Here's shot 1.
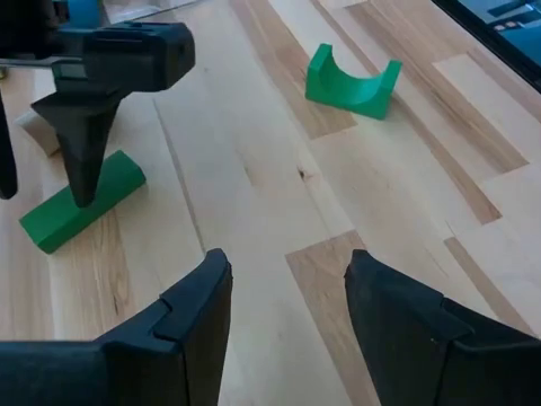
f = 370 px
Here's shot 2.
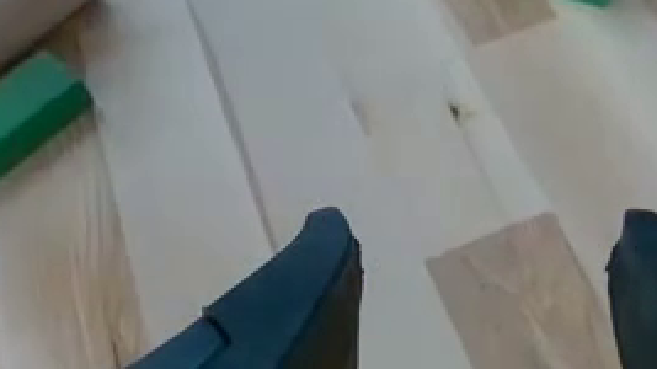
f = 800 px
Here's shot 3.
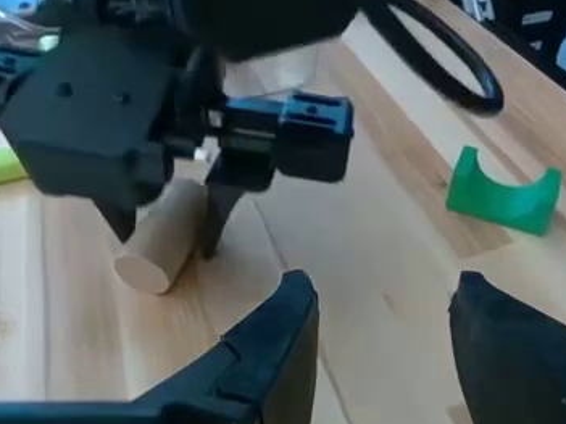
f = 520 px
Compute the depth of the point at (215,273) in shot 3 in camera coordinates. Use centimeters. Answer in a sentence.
That's 29.2 cm.

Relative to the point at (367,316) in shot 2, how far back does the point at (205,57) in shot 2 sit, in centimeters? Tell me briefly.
5.8 cm more distance.

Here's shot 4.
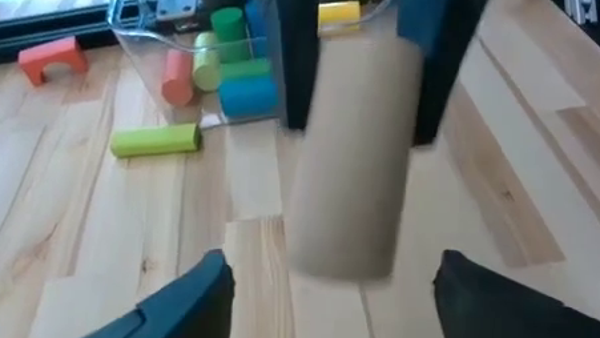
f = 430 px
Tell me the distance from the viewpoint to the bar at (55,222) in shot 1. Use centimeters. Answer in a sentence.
It's about 20.7 cm away.

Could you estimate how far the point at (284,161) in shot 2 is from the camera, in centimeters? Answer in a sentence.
The camera is 28.0 cm from the point at (284,161) in shot 2.

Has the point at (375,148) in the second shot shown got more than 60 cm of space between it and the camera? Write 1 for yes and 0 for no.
0

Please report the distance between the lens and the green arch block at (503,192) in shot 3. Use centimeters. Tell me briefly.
31.1 cm.

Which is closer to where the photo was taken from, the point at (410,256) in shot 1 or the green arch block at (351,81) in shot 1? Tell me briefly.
The point at (410,256) in shot 1.

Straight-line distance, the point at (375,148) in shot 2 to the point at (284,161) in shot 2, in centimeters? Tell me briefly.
Roughly 3.2 cm.

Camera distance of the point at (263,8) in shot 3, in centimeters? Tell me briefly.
Estimated at 13.8 cm.

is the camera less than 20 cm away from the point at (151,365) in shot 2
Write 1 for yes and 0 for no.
1

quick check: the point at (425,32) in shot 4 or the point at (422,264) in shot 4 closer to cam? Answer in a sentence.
I'd say the point at (425,32) in shot 4.

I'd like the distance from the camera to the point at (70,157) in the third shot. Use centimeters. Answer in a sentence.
It's 17.8 cm away.

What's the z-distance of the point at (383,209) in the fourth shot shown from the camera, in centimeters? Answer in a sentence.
The camera is 10.7 cm from the point at (383,209) in the fourth shot shown.

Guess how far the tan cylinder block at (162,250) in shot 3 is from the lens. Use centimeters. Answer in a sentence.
The depth is 27.8 cm.

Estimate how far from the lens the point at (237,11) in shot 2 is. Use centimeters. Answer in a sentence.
The point at (237,11) in shot 2 sits about 31.7 cm away.

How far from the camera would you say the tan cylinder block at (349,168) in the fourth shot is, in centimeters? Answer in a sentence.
It's about 10.5 cm away.

